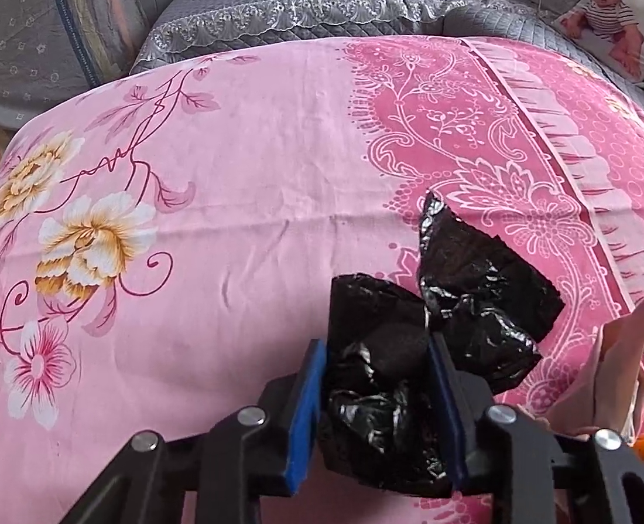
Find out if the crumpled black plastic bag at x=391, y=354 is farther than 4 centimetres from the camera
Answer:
yes
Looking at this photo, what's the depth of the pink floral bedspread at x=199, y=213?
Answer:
19.4 centimetres.
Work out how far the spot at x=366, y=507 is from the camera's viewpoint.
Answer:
The spot at x=366, y=507 sits about 11.2 centimetres away.
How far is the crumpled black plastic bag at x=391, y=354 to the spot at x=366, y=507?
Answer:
Estimated: 6.6 centimetres.
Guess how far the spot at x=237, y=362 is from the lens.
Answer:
Estimated at 14.7 centimetres.
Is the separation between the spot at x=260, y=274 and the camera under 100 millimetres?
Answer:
no
